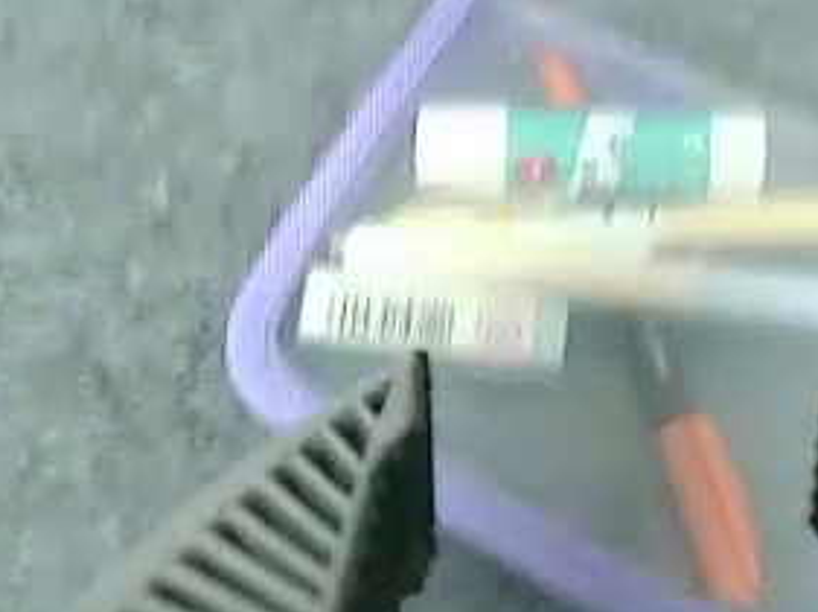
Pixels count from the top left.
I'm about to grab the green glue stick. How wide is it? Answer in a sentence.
A gripper closing on the green glue stick needs an opening of about 0.020 meters.

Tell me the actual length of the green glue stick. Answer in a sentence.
The real-world length of the green glue stick comes to approximately 0.082 meters.

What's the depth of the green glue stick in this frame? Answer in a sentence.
From where the picture was taken, the green glue stick is about 0.308 meters away.

